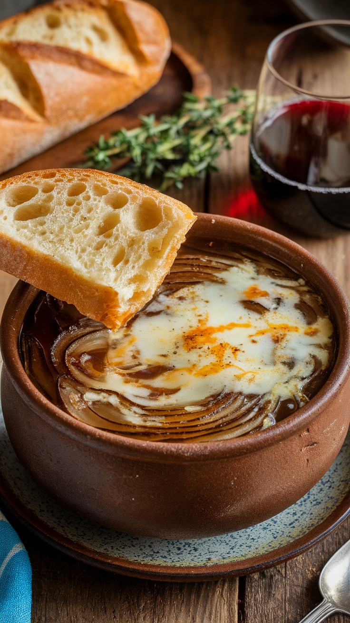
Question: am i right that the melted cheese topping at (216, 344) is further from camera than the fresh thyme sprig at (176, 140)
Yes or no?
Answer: no

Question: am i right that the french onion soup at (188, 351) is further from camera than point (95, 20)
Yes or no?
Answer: no

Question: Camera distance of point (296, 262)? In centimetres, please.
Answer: 43.4 cm

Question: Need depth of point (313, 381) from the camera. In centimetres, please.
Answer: 39.4 cm

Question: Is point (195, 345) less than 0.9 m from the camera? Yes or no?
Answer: yes

